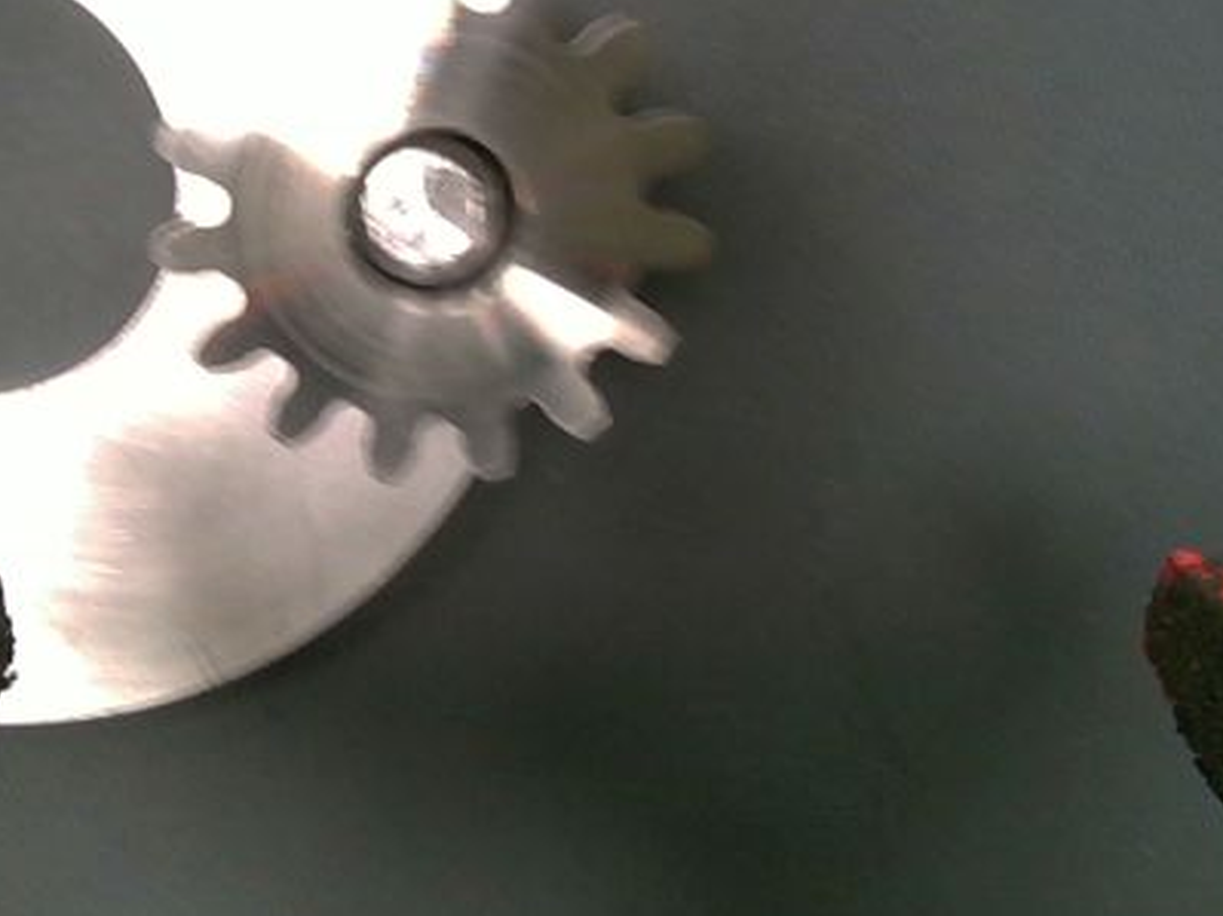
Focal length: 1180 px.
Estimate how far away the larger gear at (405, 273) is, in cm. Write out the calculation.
Physical size ≈ 5.1 cm
Endpoints: (211, 364), (702, 135)
Size in the image = sqrt((702 - 211)^2 + (364 - 135)^2) = 542 px
Depth = focal length * physical size / size in the image = 1180 * 5.1 / 542 = 11.1 cm
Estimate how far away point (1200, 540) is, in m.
0.16
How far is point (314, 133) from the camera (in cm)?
10.6
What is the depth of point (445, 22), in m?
0.10
